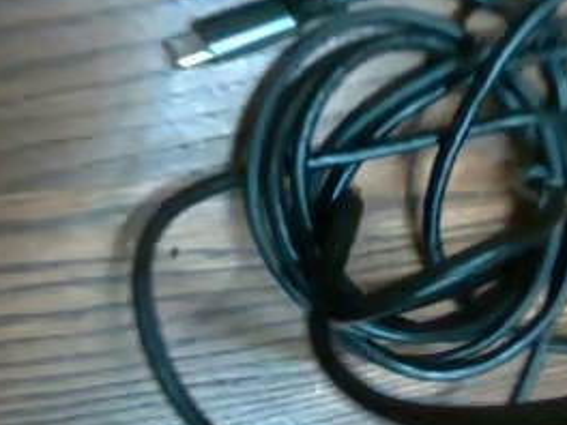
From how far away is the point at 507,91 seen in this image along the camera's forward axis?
182 mm

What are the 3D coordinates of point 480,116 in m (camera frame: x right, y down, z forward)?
(0.053, -0.026, 0.184)

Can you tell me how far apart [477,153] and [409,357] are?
6.0 cm

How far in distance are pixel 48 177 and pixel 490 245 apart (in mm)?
110

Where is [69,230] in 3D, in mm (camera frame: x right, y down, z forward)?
(-49, 5, 170)

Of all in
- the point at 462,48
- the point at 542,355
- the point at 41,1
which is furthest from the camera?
the point at 542,355

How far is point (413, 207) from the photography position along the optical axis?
0.620 ft

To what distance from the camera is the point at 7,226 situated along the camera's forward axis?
16.6 centimetres

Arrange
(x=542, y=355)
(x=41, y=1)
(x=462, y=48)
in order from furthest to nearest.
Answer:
(x=542, y=355), (x=462, y=48), (x=41, y=1)

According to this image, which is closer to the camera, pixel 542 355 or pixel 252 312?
pixel 252 312

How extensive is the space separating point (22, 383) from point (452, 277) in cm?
10.8

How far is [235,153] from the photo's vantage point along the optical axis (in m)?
0.17

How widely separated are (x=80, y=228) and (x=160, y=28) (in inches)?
1.95

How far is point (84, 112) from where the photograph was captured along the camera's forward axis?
16.5cm

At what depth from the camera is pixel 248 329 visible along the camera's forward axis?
0.18m

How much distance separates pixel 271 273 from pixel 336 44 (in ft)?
0.20

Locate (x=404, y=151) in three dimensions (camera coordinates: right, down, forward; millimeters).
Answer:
(32, -16, 180)

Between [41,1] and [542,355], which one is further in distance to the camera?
[542,355]

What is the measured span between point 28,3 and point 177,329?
8.2 cm

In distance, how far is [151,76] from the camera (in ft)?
0.55

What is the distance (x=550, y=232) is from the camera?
0.18m

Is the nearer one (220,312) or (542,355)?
(220,312)

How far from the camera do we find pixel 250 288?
183 mm
